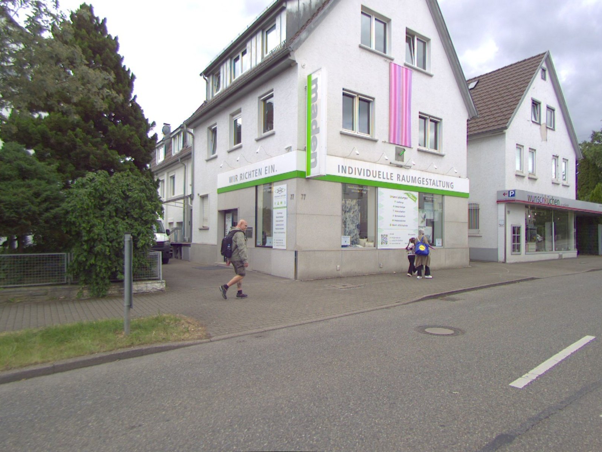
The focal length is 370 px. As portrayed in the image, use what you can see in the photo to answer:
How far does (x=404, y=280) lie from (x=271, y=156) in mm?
5713

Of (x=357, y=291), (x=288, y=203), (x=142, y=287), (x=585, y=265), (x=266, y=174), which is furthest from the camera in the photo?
(x=585, y=265)

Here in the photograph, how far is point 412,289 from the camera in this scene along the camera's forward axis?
981 cm

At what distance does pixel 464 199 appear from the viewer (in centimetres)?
1727

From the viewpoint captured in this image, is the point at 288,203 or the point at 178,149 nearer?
the point at 288,203

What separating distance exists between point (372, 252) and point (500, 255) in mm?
9725

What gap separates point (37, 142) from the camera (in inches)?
358

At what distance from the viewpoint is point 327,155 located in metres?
12.2

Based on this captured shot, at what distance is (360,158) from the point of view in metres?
13.2

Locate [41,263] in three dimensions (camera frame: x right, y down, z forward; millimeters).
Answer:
(-8081, 1119, 11149)

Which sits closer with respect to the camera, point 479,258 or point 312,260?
point 312,260

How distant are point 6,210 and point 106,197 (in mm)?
1964

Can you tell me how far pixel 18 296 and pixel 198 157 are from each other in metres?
11.6

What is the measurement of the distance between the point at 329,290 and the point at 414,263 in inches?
174

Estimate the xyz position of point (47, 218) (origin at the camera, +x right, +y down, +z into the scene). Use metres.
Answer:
(-5.32, -0.15, 7.55)

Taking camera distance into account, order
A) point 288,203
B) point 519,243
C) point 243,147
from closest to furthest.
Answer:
1. point 288,203
2. point 243,147
3. point 519,243

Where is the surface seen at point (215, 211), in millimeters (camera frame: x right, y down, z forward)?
(-3732, -616, 16021)

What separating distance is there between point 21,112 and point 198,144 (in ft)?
42.3

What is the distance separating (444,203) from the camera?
16.3 meters

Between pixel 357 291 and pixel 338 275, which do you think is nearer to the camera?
pixel 357 291

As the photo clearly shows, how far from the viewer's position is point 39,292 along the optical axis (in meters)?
7.51

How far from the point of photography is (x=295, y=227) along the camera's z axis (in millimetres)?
11464

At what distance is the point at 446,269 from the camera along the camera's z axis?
14.4m
